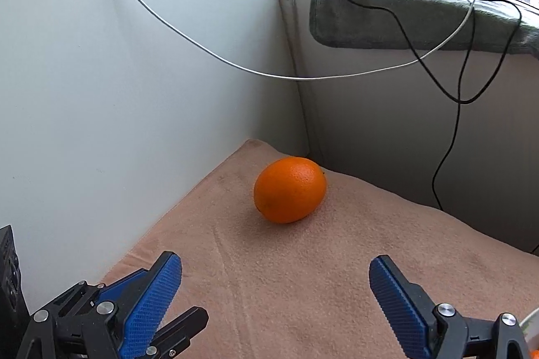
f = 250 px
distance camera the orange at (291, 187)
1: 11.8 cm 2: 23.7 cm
2
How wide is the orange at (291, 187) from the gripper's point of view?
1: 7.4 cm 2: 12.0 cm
1
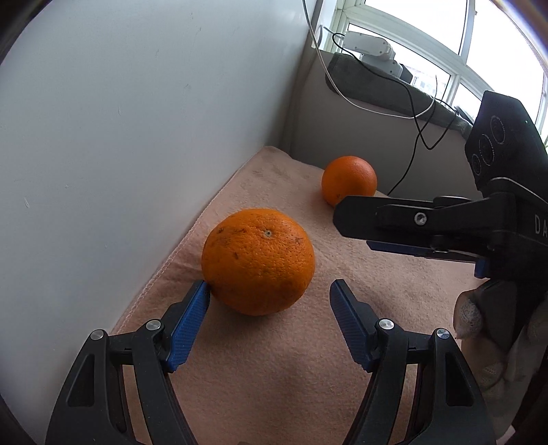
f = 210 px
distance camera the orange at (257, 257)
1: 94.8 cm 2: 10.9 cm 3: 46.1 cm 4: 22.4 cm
2
